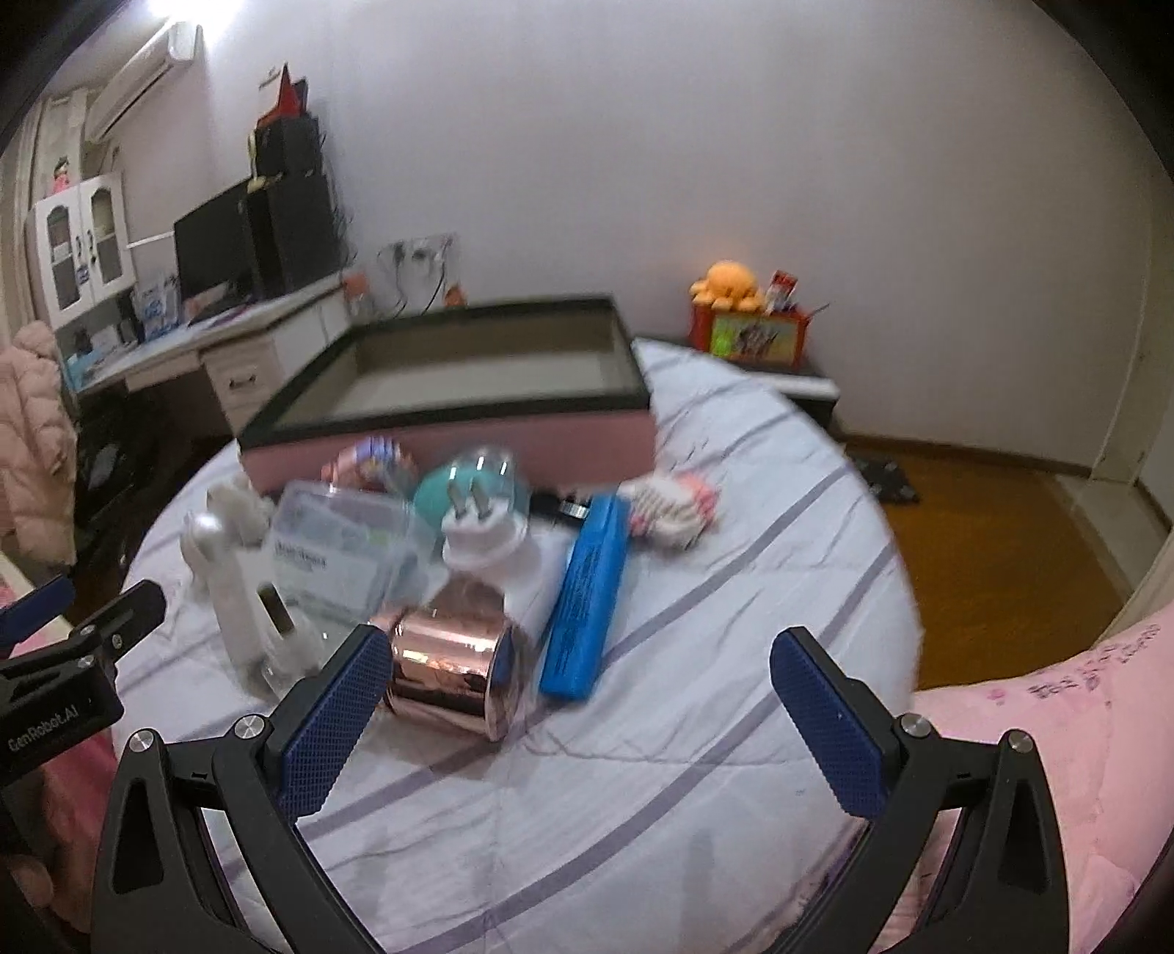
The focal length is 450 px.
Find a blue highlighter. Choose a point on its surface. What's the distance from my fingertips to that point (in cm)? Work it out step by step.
Where the fingertips would meet: pixel (581, 628), depth ~ 12.9 cm
Blue highlighter: pixel (588, 594), depth ~ 18.6 cm
Forward = object depth - fingertip depth = 18.6 - 12.9 = 5.7 cm
Right of the fingertips ~ 0.3 cm
Down from the fingertips ~ 0.1 cm
Distance = sqrt(forward**2 + right**2 + down**2) = sqrt(5.7**2 + 0.3**2 + 0.1**2) = 5.7 cm
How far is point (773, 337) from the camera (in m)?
1.14
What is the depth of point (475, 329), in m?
0.43
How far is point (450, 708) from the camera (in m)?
0.14
